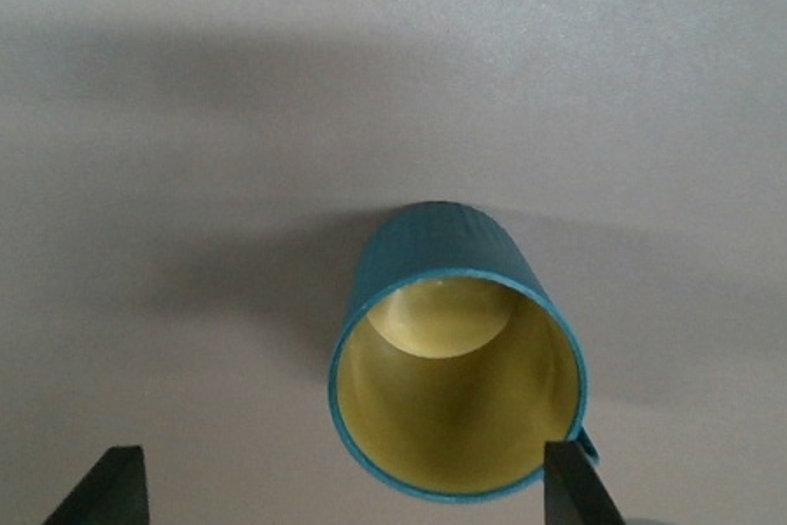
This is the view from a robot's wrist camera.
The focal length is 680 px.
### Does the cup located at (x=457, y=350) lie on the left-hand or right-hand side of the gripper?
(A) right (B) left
(A) right

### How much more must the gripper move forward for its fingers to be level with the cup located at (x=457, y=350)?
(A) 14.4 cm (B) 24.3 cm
(A) 14.4 cm

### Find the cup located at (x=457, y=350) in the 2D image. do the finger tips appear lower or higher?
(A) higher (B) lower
(B) lower

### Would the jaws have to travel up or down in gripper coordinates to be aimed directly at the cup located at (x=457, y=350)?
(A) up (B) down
(B) down

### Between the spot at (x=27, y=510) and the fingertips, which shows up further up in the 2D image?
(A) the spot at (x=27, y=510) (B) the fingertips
(B) the fingertips

